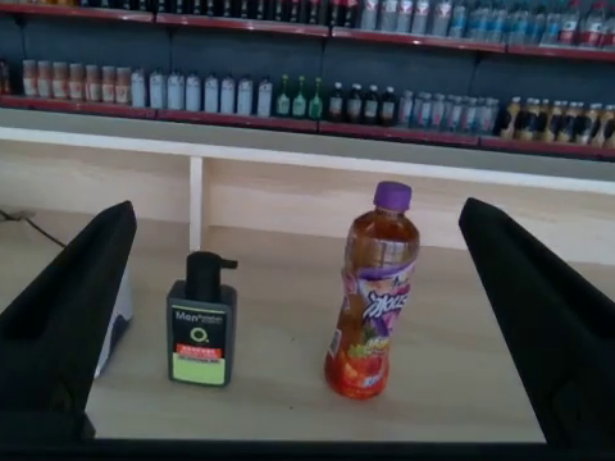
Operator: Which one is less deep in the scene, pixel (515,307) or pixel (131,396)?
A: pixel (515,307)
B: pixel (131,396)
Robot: A: pixel (515,307)
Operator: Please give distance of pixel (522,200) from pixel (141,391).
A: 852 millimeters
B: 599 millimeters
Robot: B: 599 millimeters
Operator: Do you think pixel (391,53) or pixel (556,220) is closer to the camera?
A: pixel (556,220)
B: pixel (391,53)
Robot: A: pixel (556,220)
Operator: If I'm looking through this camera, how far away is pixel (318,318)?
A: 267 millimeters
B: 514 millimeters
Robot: B: 514 millimeters
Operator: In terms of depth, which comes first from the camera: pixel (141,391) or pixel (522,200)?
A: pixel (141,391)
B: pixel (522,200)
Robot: A: pixel (141,391)
